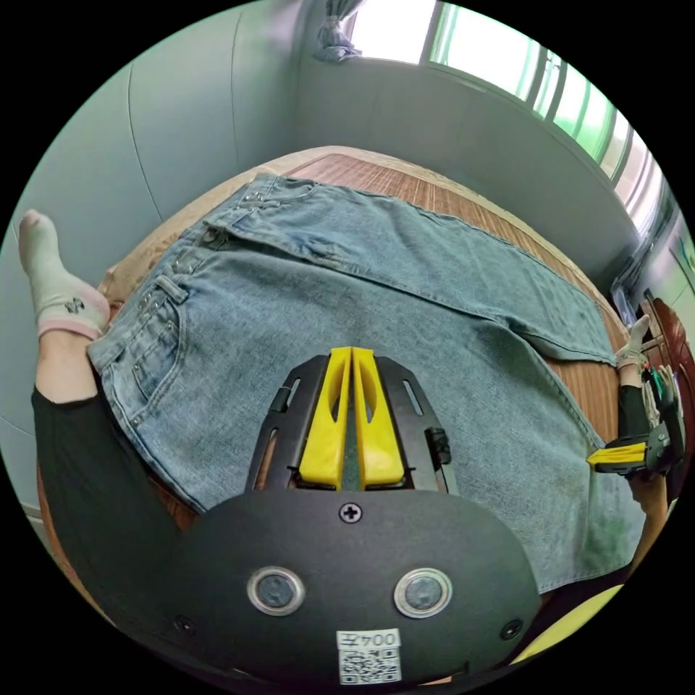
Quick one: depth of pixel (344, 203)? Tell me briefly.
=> Looks like 315 millimetres.
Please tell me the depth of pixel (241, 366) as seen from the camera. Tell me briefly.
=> Looks like 165 millimetres.
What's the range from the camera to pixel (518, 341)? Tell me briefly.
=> About 197 millimetres from the camera.
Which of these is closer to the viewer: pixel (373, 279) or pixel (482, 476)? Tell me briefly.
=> Pixel (482, 476) sits closer.
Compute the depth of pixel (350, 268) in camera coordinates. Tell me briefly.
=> Its depth is about 224 millimetres.
